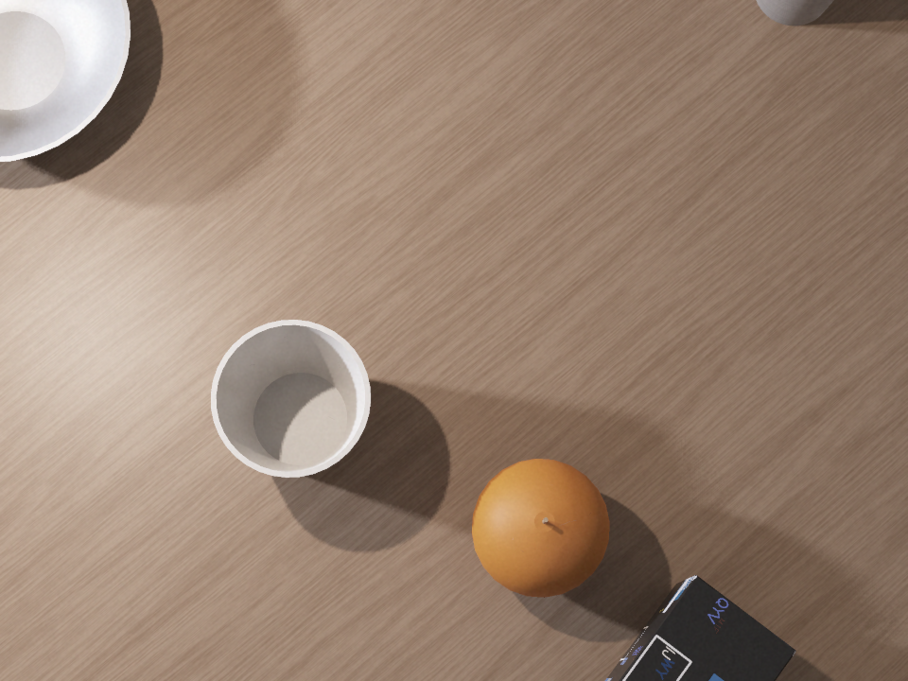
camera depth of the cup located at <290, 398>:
101.7 cm
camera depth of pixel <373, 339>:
102.9 cm
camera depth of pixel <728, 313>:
103.5 cm
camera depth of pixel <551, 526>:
93.8 cm
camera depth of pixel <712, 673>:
91.6 cm
